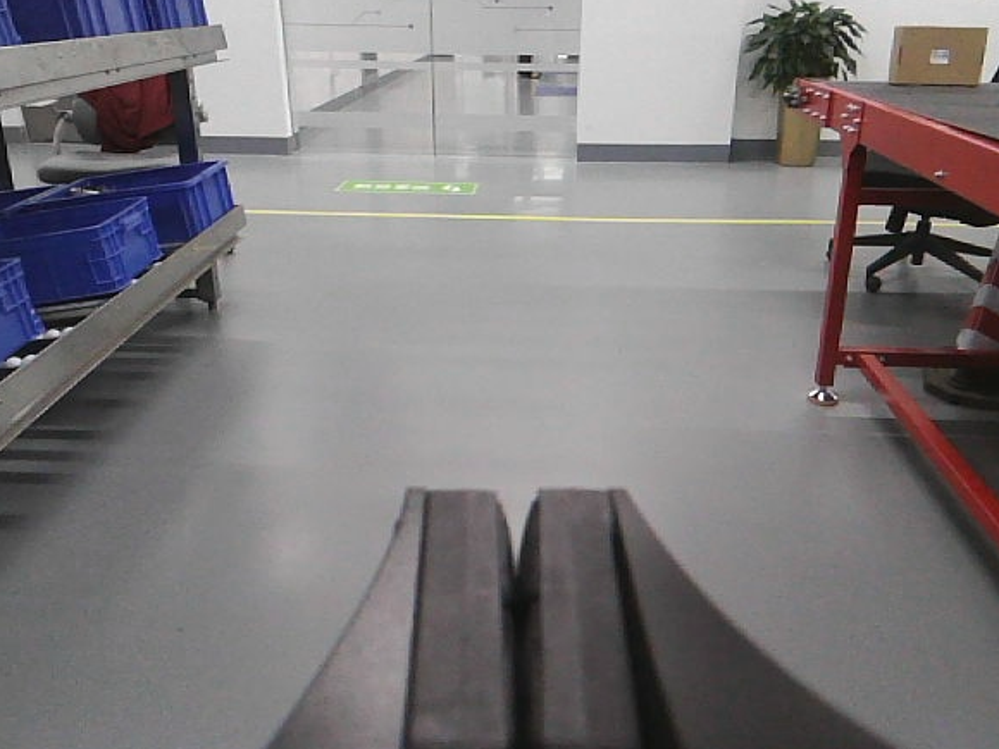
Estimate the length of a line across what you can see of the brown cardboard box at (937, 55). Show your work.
Actual size ≈ 24.6 cm
Edge pixels: (893, 54), (982, 56)
Apparent size = sqrt((982 - 893)^2 + (56 - 54)^2) = 89 px
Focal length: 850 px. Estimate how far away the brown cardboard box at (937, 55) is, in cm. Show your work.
Distance = focal length * actual size / apparent size = 850 * 24.6 / 89 = 234.9 cm
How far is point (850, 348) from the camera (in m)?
2.234
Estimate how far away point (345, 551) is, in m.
1.658
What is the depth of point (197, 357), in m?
2.514
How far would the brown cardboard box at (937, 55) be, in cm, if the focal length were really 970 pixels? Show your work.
Distance = focal length * actual size / apparent size = 970 * 24.6 / 89 = 268.1 cm
